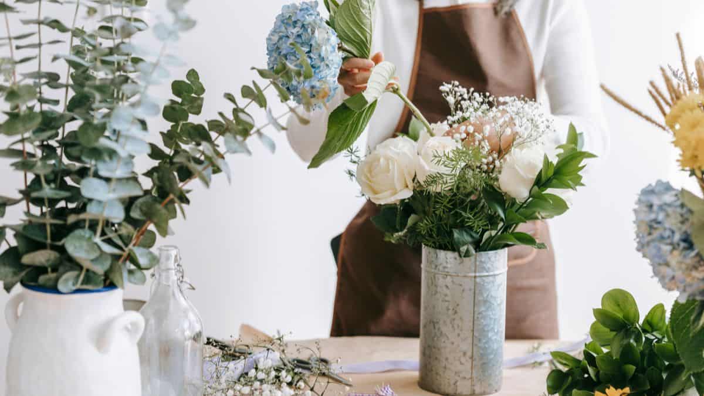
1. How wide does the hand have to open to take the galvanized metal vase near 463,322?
0.12 m
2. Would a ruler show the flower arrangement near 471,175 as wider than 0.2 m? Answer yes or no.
yes
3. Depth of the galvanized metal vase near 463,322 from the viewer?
1.46 m
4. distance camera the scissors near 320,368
1.49 m
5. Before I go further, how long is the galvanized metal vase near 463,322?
0.19 m
